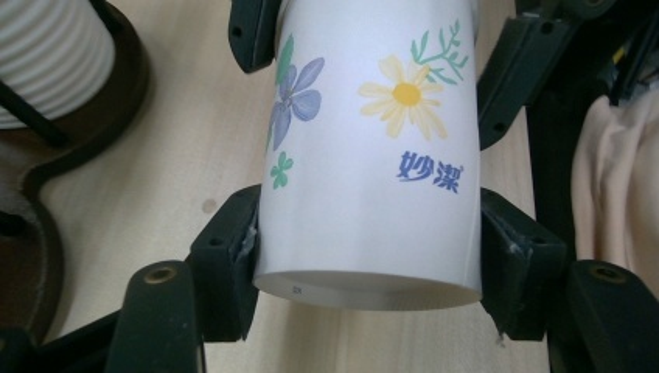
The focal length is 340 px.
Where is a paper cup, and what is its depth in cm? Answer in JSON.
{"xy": [369, 210], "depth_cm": 5.8}
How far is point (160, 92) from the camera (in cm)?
16.8
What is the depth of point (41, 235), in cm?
12.7
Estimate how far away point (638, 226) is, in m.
0.195
